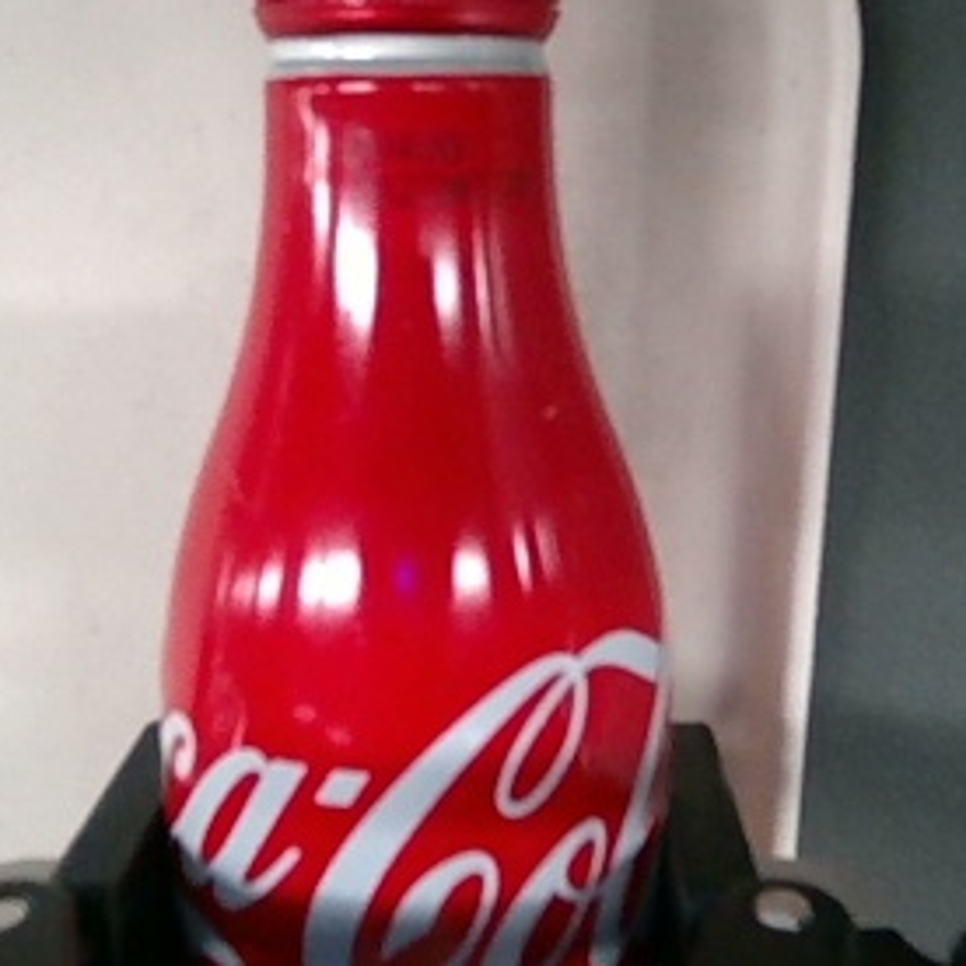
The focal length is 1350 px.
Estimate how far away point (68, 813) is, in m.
0.184
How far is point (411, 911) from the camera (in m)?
0.112
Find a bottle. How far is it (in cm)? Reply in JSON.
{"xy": [414, 666], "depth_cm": 11.1}
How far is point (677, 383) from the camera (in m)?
0.174
